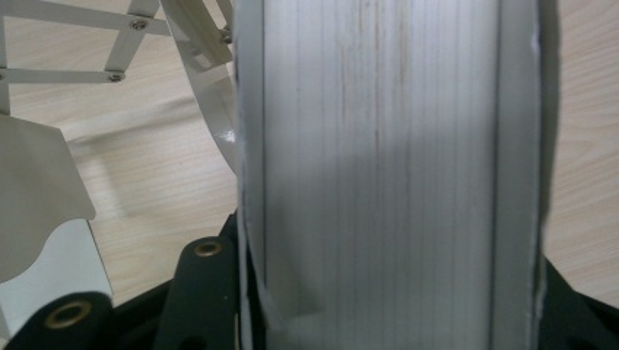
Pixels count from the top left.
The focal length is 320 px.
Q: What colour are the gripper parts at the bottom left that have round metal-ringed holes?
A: The gripper parts at the bottom left are black.
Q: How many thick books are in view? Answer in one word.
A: One
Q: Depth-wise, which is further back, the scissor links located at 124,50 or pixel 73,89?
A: Pixel 73,89
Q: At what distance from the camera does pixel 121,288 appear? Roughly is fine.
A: 26cm
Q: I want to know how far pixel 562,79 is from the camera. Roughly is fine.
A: 29cm
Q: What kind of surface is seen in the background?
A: A light wood-grain surface
